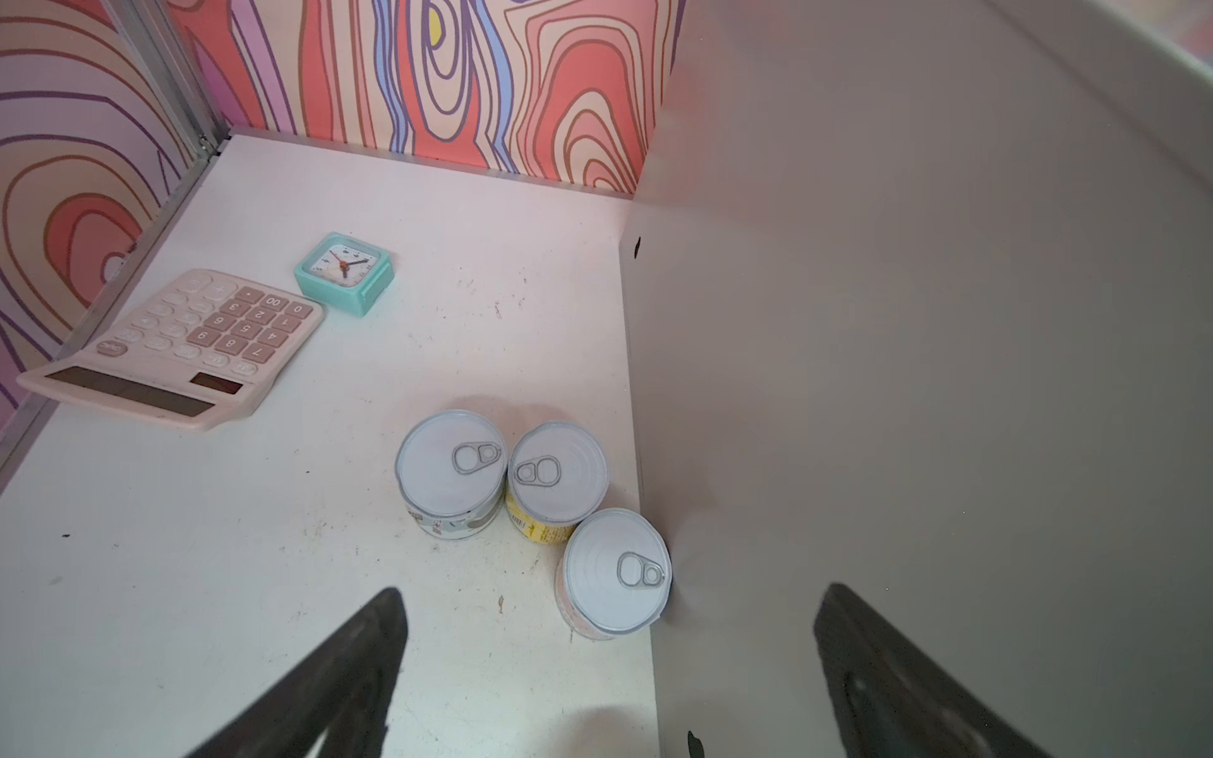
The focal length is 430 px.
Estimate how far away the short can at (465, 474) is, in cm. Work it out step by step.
True size ≈ 7.1 cm
Opposite edges: (397, 474), (504, 474)
Size in pixels = 504 − 397 = 107 px
Distance = focal length × true size / size in pixels = 430 × 7.1 / 107 = 28.5 cm
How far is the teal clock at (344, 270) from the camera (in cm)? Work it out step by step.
True size ≈ 7.0 cm
Opposite edges: (331, 305), (356, 240)
Size in pixels = √((356 − 331)² + (305 − 240)²) = 70 px
Distance = focal length × true size / size in pixels = 430 × 7.0 / 70 = 43.0 cm
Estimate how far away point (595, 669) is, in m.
0.31
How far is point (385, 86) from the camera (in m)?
0.50
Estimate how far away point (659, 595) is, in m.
0.28
